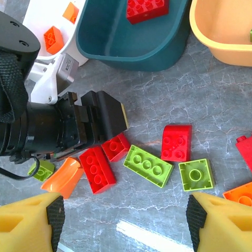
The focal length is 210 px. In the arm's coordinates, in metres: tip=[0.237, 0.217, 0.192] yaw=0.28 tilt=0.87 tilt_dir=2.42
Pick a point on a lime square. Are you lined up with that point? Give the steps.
Lime square: pixel (195, 174)
Spot straight below the gripper: (203, 186)
Gap right in the picture ≈ -0.008 m
Gap up in the picture ≈ 0.013 m
Picture right, in the arm's axes = (cos(yaw), sin(yaw)) = (cos(0.28), sin(0.28)) = (0.961, 0.276)
Picture up, in the arm's axes = (-sin(yaw), cos(yaw)) = (-0.276, 0.961)
Move = gap right × picture right + gap up × picture up = -0.008 × (0.961, 0.276) + 0.013 × (-0.276, 0.961) = (-0.011, 0.010) m
New position = tip + move = (0.237, 0.217) + (-0.011, 0.010) = (0.226, 0.227) m
Length of the move = √((-0.011)² + 0.010²) = 0.015 m
Lined up (within 0.02 m)? 0.015 < 0.02, so yes
